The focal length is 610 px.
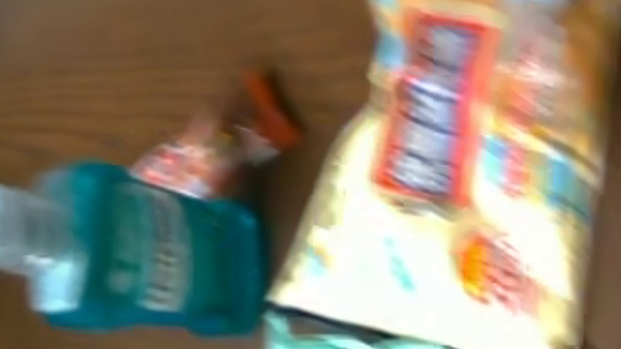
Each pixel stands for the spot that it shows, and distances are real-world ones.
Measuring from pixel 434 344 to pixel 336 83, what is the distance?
0.524 ft

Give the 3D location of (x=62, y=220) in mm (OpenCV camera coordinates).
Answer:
(-95, 17, 224)

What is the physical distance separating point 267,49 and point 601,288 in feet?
0.736

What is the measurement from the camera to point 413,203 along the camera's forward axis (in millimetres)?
259

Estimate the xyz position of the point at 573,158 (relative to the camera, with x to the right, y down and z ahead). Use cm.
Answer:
(10.7, -0.6, 26.3)

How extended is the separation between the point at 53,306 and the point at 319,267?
0.377 ft

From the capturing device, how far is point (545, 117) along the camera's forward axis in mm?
267

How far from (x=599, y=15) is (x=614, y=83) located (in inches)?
1.26

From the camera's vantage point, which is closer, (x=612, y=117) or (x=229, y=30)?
(x=612, y=117)

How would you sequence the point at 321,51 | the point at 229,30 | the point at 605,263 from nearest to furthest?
1. the point at 605,263
2. the point at 321,51
3. the point at 229,30

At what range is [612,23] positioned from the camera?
0.277 m

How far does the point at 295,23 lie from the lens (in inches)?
14.72

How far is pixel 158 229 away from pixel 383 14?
0.448ft

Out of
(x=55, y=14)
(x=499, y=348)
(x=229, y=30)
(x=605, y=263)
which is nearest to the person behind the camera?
(x=499, y=348)

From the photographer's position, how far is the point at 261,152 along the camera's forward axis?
0.342 metres

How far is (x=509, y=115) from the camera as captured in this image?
270 mm

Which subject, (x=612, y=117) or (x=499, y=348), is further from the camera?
(x=612, y=117)

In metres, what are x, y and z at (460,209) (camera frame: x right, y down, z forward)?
(0.061, 0.015, 0.259)

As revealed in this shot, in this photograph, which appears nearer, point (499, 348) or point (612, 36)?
point (499, 348)

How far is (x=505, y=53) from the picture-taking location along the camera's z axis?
273 millimetres

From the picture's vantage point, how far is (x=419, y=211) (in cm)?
25.8

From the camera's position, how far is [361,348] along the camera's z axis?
259 mm
